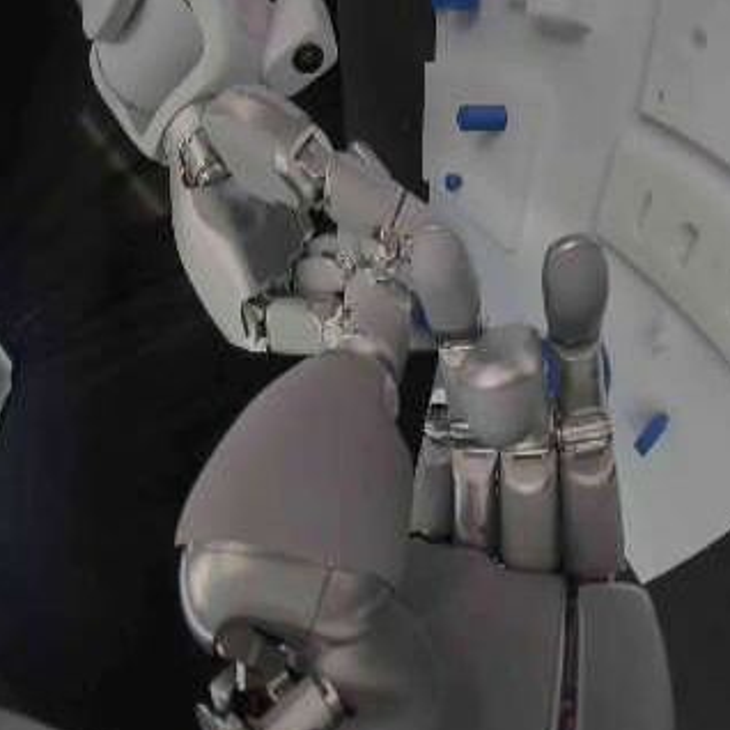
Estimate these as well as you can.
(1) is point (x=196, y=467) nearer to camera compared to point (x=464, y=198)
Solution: no
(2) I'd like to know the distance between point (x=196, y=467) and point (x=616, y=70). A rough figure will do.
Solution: 1016 millimetres
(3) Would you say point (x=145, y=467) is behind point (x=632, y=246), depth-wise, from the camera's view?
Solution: yes
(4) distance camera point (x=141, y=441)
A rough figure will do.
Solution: 888 millimetres
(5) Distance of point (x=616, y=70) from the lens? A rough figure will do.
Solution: 100 millimetres
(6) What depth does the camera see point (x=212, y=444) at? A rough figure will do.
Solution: 868 millimetres
